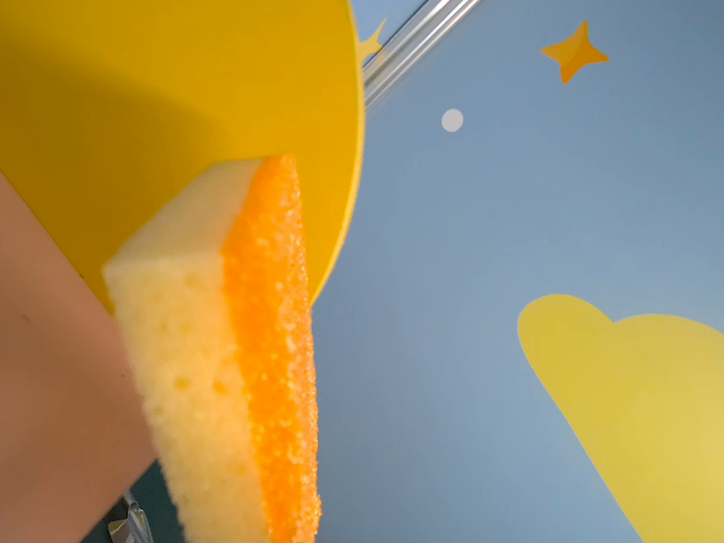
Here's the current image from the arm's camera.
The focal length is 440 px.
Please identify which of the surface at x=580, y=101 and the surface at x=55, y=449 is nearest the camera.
The surface at x=55, y=449.
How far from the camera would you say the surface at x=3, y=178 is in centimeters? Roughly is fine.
15 cm.
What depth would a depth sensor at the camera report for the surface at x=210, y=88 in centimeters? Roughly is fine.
14 cm.
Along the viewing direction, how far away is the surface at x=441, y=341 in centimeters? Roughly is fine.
63 cm.
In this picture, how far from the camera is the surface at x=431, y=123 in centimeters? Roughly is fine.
64 cm.
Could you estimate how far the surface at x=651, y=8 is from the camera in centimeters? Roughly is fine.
59 cm.
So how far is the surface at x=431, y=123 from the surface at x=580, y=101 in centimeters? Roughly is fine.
16 cm.
